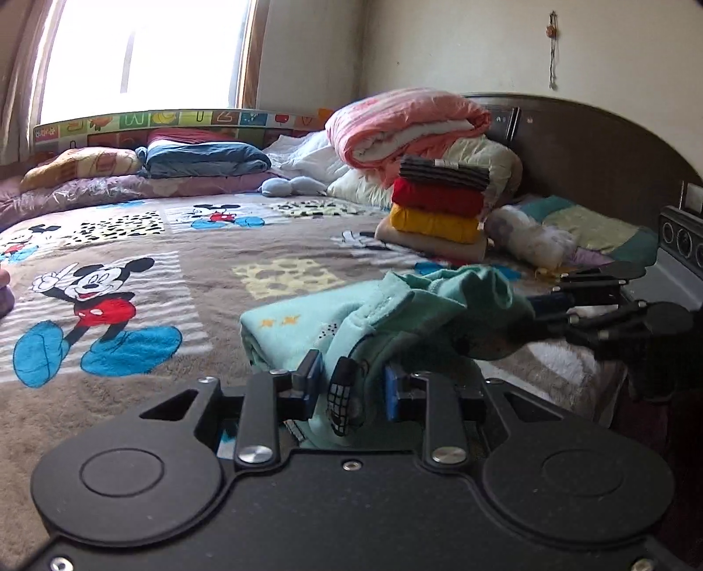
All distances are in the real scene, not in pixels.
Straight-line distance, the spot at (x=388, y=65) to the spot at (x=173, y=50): 1.29 m.
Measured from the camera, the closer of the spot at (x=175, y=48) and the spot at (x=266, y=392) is the spot at (x=266, y=392).
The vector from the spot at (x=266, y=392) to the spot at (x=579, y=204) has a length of 1.18 m.
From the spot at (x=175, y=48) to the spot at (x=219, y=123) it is 0.59 m.
